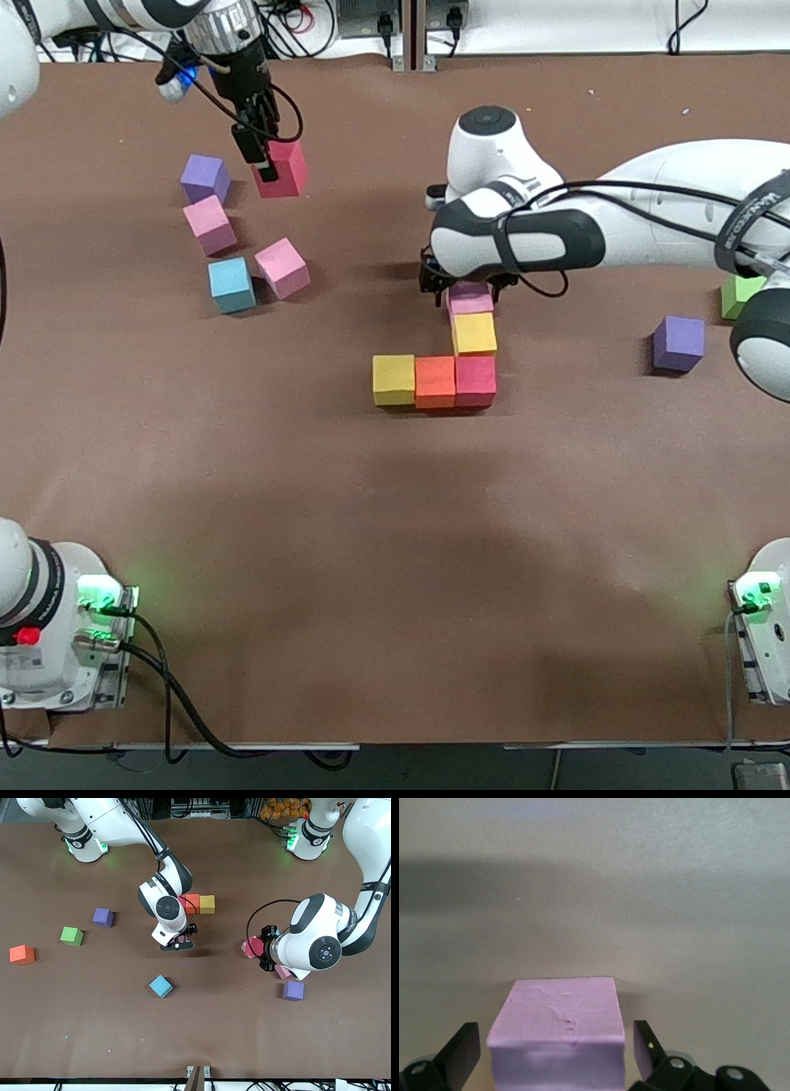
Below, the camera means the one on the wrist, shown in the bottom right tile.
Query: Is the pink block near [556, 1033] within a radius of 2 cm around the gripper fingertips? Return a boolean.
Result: false
